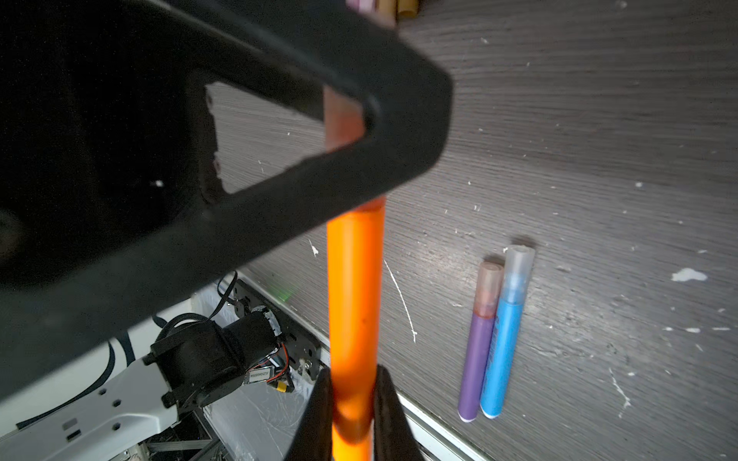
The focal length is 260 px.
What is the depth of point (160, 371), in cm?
28.1
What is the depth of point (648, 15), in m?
0.122
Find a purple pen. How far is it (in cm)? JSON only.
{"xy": [490, 271], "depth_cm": 18.3}
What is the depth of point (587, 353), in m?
0.167
